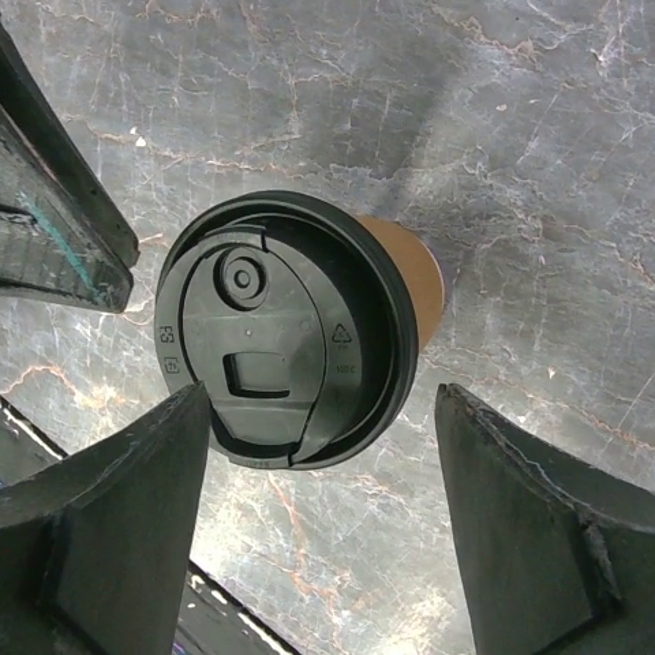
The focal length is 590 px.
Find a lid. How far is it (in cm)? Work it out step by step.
Pixel: (284, 314)
Endpoints: (200, 216), (369, 444)
Span in the image = sqrt((369 - 200)**2 + (444 - 216)**2) = 284 px
Real span ~ 8.6 cm
Distance = focal length * real span / span in the image = 590 * 8.6 / 284 = 17.9 cm
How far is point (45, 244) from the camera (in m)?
0.163
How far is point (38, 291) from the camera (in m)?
0.167
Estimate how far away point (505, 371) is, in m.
0.253
